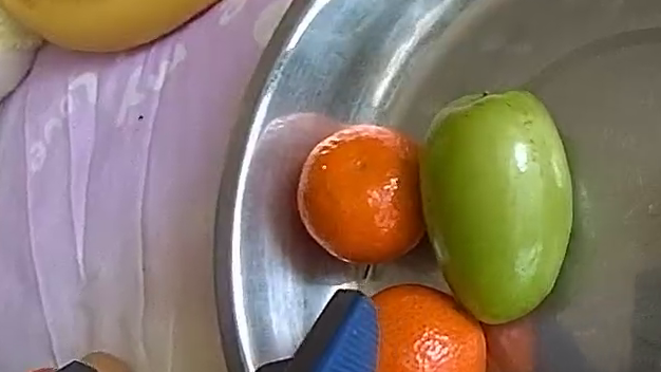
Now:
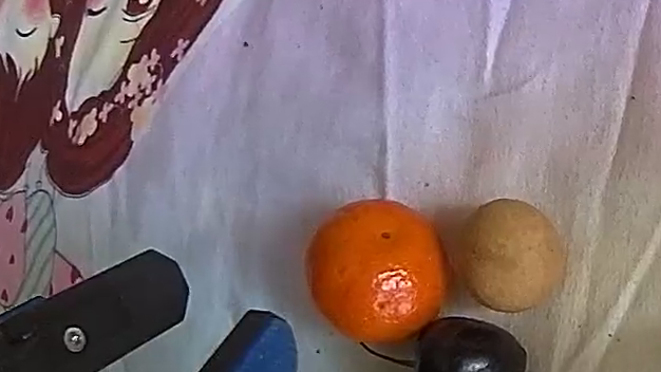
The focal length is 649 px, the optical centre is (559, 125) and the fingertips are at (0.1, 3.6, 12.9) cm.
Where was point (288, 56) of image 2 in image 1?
[1, 286]
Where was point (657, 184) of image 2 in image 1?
[162, 322]
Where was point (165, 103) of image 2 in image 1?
out of view
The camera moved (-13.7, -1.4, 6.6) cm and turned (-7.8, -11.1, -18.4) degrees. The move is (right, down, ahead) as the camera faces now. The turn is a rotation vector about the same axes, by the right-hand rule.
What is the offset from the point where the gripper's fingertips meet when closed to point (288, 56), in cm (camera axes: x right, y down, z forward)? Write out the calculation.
Match in image 1: (1, 286)
Lens distortion: too large to triangulate
Depth by eye ≈ 20.4 cm
Right of the camera ≈ -9.1 cm
Down from the camera ≈ -2.3 cm
Offset = (right, down, depth) − fingertips = (-9.1, -2.3, 20.4) − (0.1, 3.6, 12.9) = (-9.2, -5.9, 7.5) cm
Is that point where the fingertips would close? no
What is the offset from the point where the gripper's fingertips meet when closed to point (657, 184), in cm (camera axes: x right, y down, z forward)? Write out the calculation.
Match in image 1: (162, 322)
Lens distortion: too large to triangulate
Depth by eye ≈ 15.7 cm
Right of the camera = (x − centre x) × depth ÷ focal length = (657 − 559) × 15.7 ÷ 649 = 2.4 cm
Down from the camera = (y − centre y) × depth ÷ focal length = (184 − 125) × 15.7 ÷ 649 = 1.4 cm
Offset = (right, down, depth) − fingertips = (2.4, 1.4, 15.7) − (0.1, 3.6, 12.9) = (2.3, -2.2, 2.8) cm
Is that point where the fingertips would close? no
